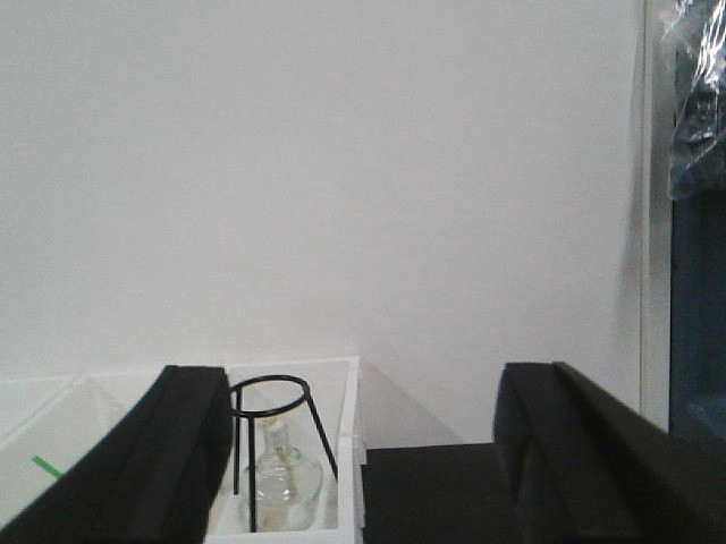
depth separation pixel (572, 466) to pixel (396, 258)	538 mm
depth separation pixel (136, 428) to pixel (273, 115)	509 mm
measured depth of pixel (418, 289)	626 mm
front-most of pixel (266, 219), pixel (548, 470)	pixel (548, 470)
